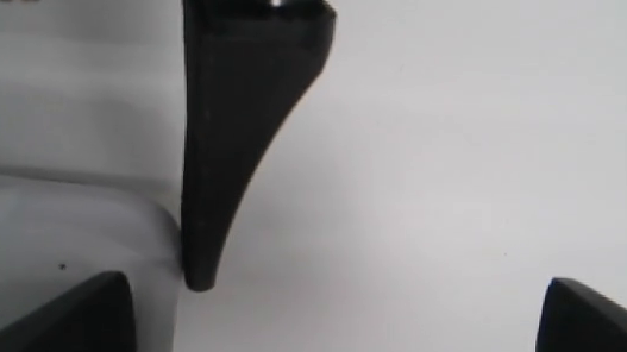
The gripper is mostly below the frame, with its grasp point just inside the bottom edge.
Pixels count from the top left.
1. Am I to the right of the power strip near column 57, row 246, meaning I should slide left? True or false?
True.
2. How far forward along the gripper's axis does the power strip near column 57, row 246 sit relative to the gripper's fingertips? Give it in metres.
Approx. 0.019 metres.
